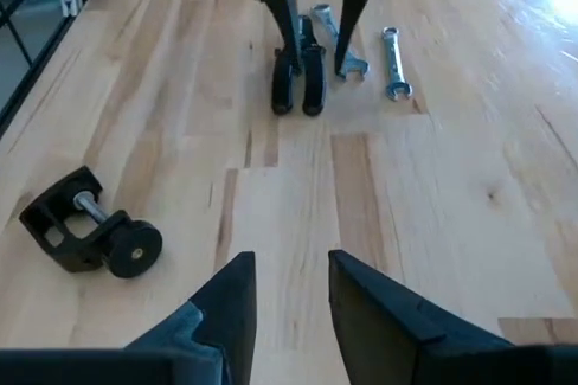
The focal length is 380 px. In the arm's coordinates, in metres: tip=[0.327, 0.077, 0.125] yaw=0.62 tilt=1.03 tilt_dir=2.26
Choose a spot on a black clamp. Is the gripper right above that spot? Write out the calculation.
Black clamp: pixel (123, 243)
Spot straight below the gripper: (305, 382)
Gap right in the image ≈ -0.110 m
Gap up in the image ≈ 0.078 m
Image right, in the arm's axes = (cos(yaw), sin(yaw)) = (cos(0.62), sin(0.62)) = (0.814, 0.581)
Image up, in the arm's axes = (-sin(yaw), cos(yaw)) = (-0.581, 0.814)
Move = gap right * image right + gap up * image up = -0.110 * (0.814, 0.581) + 0.078 * (-0.581, 0.814) = (-0.135, 0.000) m
New position = tip + move = (0.327, 0.077) + (-0.135, 0.000) = (0.192, 0.077) m
Distance to move = sqrt((-0.135)^2 + 0.000^2) = 0.135 m
Lined up (within 0.02 m)? 0.135 >= 0.02, so no
